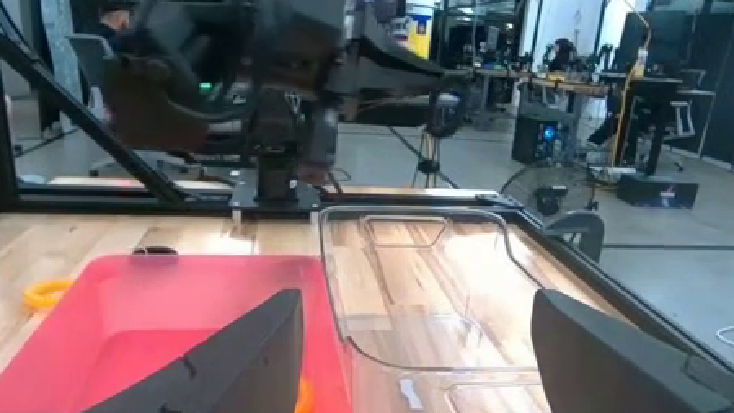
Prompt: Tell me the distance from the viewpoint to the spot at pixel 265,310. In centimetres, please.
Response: I'd estimate 9 centimetres.

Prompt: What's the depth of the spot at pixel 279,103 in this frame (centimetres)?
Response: About 68 centimetres.

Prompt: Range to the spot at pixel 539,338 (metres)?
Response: Approximately 0.10 metres.

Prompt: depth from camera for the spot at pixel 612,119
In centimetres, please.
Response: 415 centimetres or so.

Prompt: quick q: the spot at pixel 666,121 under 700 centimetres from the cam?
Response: Yes

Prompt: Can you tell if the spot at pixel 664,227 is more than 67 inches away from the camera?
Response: Yes

